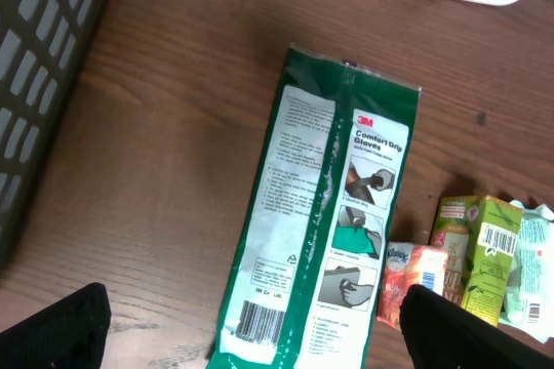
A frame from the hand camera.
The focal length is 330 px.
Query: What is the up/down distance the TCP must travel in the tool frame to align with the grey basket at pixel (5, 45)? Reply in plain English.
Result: Should be 6.2 cm up.
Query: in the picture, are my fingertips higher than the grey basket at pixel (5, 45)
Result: No.
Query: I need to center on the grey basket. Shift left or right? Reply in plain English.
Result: Confirmed: left.
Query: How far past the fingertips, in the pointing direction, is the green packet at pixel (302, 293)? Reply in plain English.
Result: Approximately 14.4 cm.
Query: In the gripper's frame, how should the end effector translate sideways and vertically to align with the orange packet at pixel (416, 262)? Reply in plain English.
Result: You'd move 13.4 cm right and 10.5 cm down.
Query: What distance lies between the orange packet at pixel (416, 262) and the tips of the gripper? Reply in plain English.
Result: 22.4 cm.
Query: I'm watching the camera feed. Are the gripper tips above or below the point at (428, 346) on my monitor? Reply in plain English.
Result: The gripper tips appear above the point at (428, 346) in the picture.
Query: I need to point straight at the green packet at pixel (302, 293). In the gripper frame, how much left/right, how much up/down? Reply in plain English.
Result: The gripper should go 4.3 cm right and 13.7 cm down.
